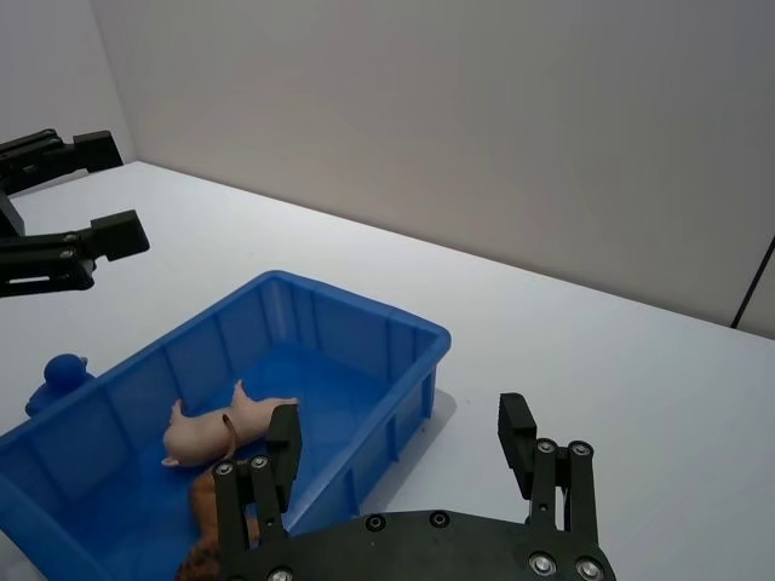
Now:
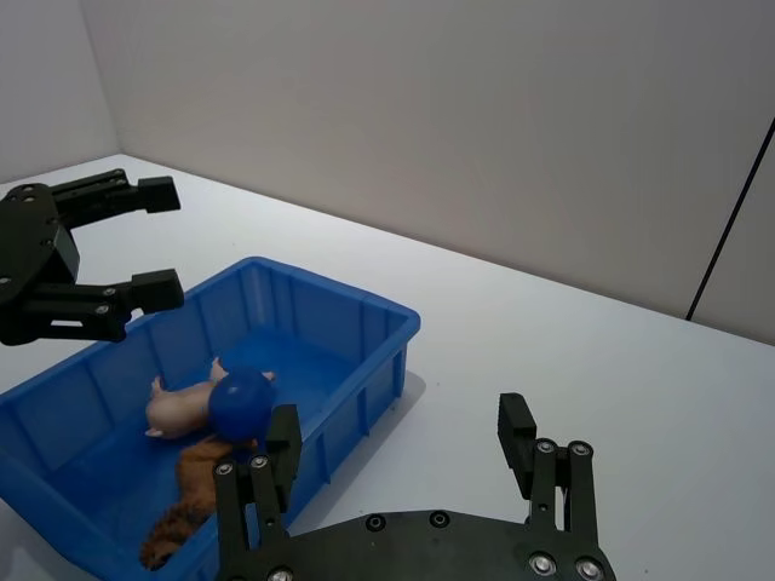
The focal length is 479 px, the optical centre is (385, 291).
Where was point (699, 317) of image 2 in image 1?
[745, 325]
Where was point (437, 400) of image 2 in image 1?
[470, 421]
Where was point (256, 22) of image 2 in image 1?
[271, 26]
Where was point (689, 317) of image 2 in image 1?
[735, 325]
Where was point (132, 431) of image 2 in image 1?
[150, 460]
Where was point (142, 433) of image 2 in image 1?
[159, 463]
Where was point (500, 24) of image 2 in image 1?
[529, 19]
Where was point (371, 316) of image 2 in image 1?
[398, 333]
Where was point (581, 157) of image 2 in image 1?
[618, 158]
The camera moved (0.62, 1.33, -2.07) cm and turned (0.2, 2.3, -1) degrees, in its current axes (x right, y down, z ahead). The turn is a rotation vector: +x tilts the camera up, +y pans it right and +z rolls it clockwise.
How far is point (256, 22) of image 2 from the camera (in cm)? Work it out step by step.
Same point in image 1: (271, 26)
Lens distortion: small
Without the rotation = (271, 26) rotated by (-0.2, -2.3, 1) degrees = (255, 23)
Shift in x = 255 − 256 = -1 px, too small to triangulate
Depth ≈ 59.0 cm
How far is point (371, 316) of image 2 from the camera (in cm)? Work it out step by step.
Same point in image 1: (398, 333)
Lens distortion: small
Without the rotation = (398, 333) rotated by (-0.2, -2.3, 1) degrees = (378, 335)
Shift in y = 335 − 316 = 19 px
Pixels from centre = 335 − 291 = 44 px
Depth = (focal length × move down − pixels from centre × move ahead) / shift = (479 × 1.33 − 44 × (-2.07)) / 19 = (637.07 − (-91.08)) / 19 = 728.15 / 19 = 38.3 cm
